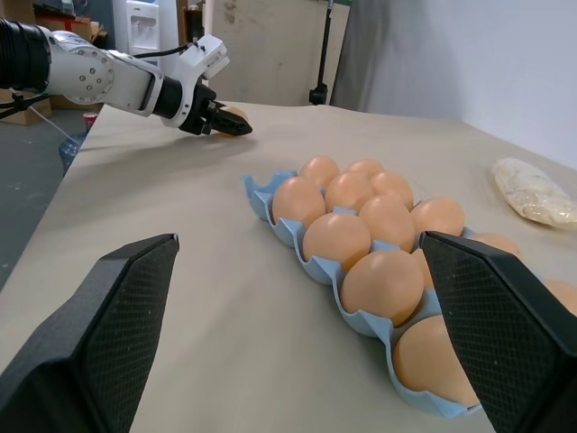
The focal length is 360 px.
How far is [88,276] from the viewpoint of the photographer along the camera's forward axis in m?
0.07

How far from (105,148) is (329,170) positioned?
10.37 inches

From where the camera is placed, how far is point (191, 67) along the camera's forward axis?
418 mm

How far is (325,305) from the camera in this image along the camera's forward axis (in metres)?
0.23

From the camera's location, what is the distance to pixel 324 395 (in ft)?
0.57

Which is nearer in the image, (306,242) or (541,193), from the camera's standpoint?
(306,242)

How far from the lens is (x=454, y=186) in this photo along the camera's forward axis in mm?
473

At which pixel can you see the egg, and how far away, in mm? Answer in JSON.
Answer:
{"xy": [237, 114], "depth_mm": 493}

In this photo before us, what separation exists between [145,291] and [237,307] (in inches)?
5.79

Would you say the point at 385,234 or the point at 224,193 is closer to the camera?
the point at 385,234

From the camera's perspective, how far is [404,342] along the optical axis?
17.6 centimetres

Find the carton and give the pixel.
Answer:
[261,193]

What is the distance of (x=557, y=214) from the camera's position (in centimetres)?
38.5

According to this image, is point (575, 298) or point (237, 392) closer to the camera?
point (237, 392)

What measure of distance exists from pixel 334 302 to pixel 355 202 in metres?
0.09

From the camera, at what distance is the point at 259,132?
0.56 meters

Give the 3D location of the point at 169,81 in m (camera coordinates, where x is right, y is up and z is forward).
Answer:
(-0.133, 0.155, 0.411)

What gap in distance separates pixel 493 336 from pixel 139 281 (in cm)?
7.4

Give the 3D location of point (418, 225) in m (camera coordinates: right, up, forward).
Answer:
(0.107, -0.008, 0.280)
